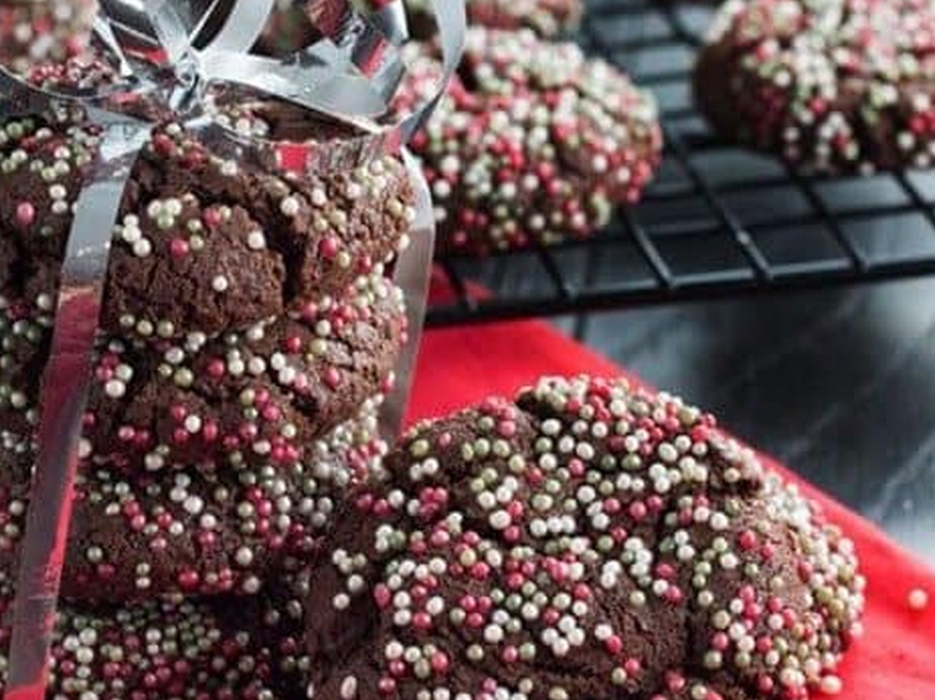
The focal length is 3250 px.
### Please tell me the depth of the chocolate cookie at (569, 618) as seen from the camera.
37.0 centimetres.

